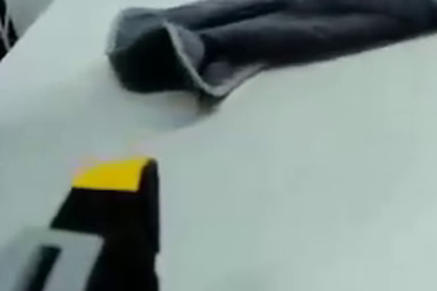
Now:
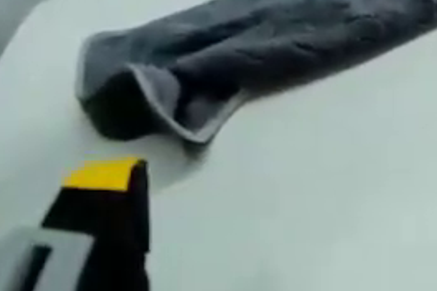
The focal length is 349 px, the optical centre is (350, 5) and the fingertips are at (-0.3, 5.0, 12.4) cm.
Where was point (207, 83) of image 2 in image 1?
[230, 51]
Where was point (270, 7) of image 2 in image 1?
out of view
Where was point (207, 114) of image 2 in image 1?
[226, 75]
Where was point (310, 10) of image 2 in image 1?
[330, 0]
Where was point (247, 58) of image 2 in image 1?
[268, 35]
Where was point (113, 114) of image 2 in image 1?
[139, 67]
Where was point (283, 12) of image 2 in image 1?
[305, 0]
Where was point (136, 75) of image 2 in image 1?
[169, 31]
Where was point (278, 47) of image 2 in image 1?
[298, 28]
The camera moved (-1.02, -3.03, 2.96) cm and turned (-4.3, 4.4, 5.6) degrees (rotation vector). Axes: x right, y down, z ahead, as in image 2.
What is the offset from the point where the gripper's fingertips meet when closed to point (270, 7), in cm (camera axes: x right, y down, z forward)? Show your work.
Match in image 1: out of view, so can't triangulate
Depth ≈ 30.5 cm
Right of the camera = (x − centre x) × depth / focal length = (270 − 350) × 30.5 / 349 = -7.0 cm
Down from the camera = (y − centre y) × depth / focal length = (7 − 5) × 30.5 / 349 = 0.2 cm
Offset = (right, down, depth) − fingertips = (-7.0, 0.2, 30.5) − (-0.3, 5.0, 12.4) = (-6.7, -4.8, 18.1) cm
Is that point where the fingertips would close? no
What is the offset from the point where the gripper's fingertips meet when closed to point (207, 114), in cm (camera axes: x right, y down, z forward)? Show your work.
Match in image 1: (226, 75)
Lens distortion: too large to triangulate
Depth ≈ 22.4 cm
Right of the camera ≈ -10.1 cm
Down from the camera ≈ 7.7 cm
Offset = (right, down, depth) − fingertips = (-10.1, 7.7, 22.4) − (-0.3, 5.0, 12.4) = (-9.8, 2.7, 10.0) cm
Is that point where the fingertips would close? no
